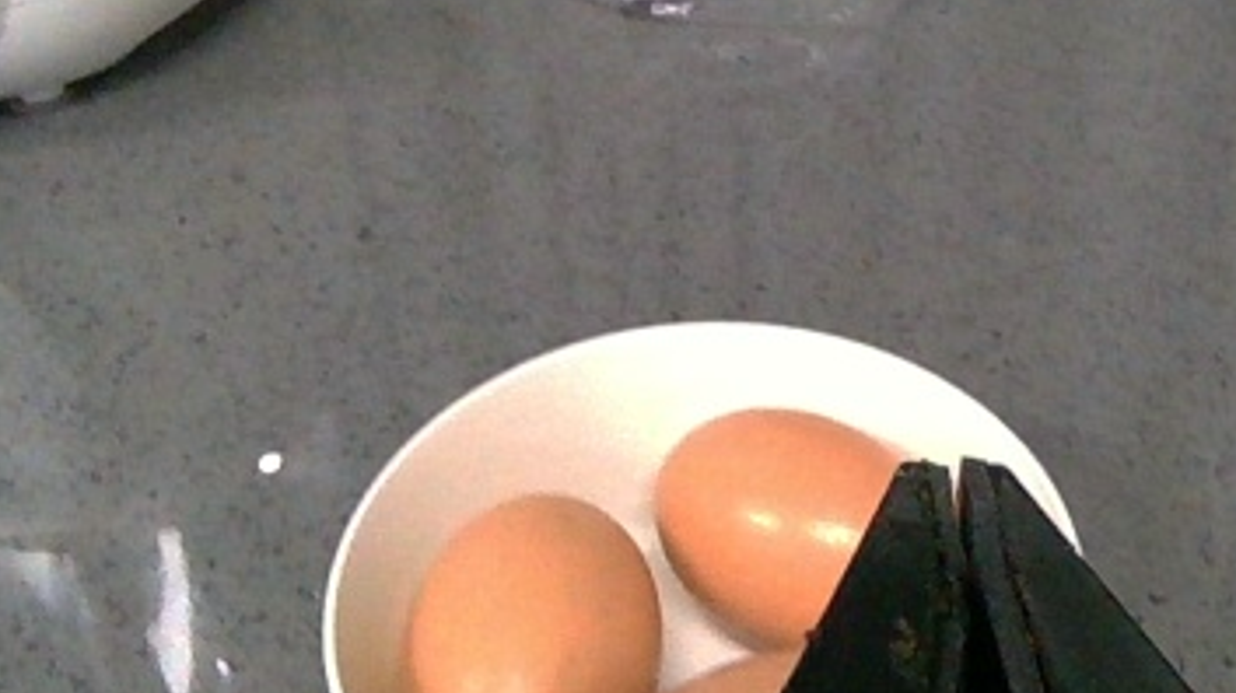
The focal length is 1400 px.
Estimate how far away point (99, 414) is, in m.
0.314
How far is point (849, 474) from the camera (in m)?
0.243
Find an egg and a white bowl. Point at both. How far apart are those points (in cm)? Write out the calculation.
Egg: at (537, 638), depth ≈ 21.3 cm
White bowl: at (582, 421), depth ≈ 26.0 cm
Offset in the image plane ≈ 2.6 cm
Depth offset = 26.0 − 21.3 = 4.7 cm
Straight-line distance = √(offset in the image plane² + depth offset²) = √(2.6² + 4.7²) = 5.4 cm
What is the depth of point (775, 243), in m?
0.378
